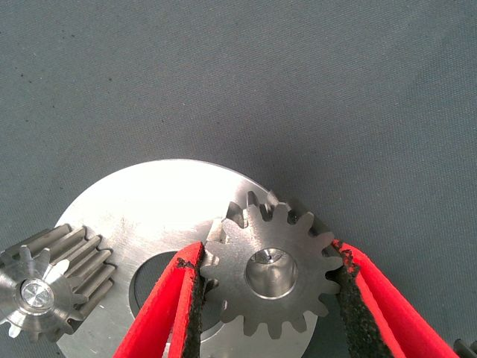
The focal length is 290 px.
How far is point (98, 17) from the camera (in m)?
0.126
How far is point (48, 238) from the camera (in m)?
0.117
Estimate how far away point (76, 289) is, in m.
0.112
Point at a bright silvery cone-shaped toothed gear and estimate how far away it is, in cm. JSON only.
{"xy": [267, 266], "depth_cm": 9.2}
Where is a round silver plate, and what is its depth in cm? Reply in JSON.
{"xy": [150, 209], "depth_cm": 13.2}
